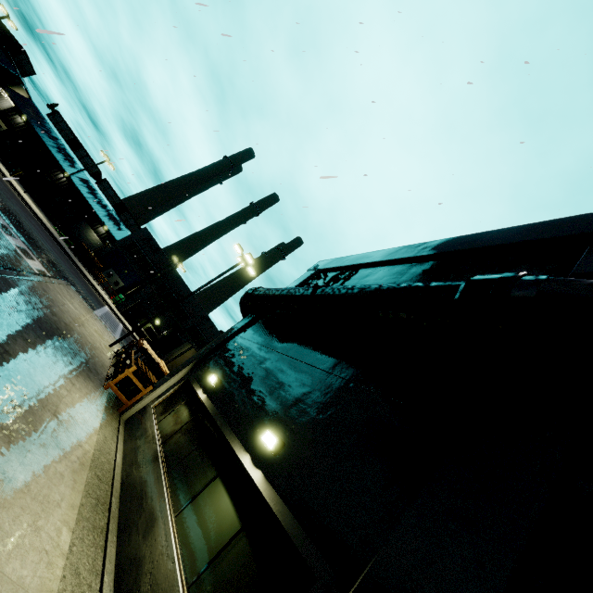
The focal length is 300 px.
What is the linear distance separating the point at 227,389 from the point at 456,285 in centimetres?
665

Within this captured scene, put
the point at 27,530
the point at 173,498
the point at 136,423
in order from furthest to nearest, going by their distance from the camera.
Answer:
the point at 136,423 > the point at 173,498 > the point at 27,530

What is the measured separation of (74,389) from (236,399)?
15.3 ft

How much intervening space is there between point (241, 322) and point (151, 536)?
8626 mm

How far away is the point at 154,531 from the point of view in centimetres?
520

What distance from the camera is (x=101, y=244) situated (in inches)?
1981

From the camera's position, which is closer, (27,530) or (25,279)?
(27,530)

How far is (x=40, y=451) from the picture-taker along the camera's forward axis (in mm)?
5125

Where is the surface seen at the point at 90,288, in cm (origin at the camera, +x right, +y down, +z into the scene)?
(-2135, -82, 3070)

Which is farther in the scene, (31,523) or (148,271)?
(148,271)

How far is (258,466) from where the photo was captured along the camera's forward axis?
528cm

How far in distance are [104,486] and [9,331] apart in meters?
4.37

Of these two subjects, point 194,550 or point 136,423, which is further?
point 136,423

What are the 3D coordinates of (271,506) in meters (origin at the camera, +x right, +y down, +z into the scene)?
(-0.37, 3.13, 4.42)

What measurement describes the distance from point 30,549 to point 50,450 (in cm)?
213

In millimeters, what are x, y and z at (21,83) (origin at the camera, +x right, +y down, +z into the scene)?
(-38539, -29831, 41594)

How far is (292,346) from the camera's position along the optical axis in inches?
351

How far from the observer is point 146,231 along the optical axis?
4666 centimetres

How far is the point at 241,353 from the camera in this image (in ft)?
34.6

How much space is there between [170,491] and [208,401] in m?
2.61

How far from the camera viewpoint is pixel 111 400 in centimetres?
1114

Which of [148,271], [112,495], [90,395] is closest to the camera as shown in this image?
[112,495]

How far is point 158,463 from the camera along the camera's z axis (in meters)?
7.03
